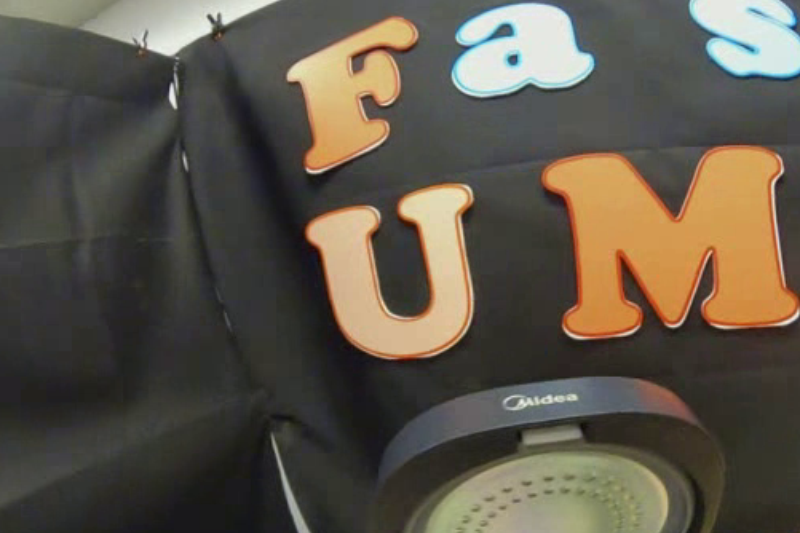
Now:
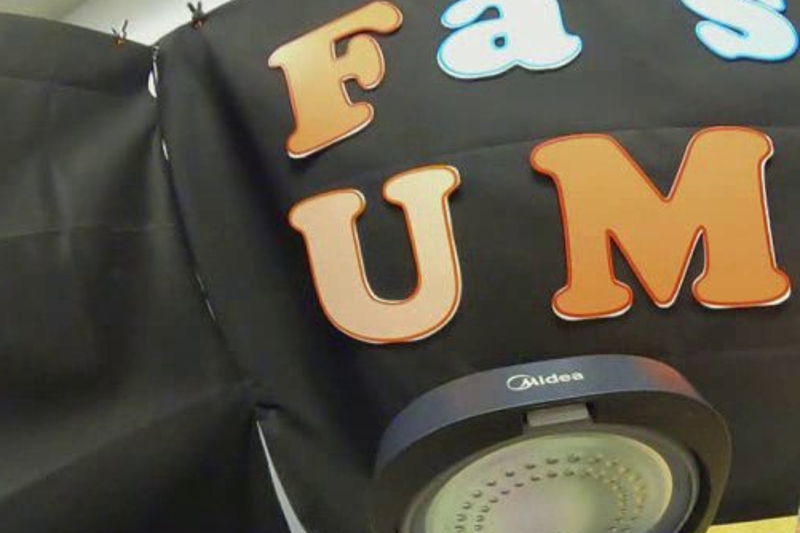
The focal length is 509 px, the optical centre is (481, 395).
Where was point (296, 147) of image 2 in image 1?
[313, 163]
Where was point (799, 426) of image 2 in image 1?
out of view
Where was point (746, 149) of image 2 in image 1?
[756, 168]
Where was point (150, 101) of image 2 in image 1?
[171, 112]
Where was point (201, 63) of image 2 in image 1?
[221, 75]
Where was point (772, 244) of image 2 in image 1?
[781, 265]
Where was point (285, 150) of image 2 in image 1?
[302, 165]
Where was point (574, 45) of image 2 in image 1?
[586, 63]
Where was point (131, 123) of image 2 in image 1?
[152, 134]
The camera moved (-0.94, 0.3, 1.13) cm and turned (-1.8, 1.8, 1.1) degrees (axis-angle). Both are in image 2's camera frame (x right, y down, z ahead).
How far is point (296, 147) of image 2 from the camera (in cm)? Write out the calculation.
In image 1: (313, 163)
Lens distortion: too large to triangulate
Depth ≈ 80.7 cm
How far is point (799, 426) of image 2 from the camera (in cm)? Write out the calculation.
In image 1: out of view, so can't triangulate
Depth ≈ 65.8 cm
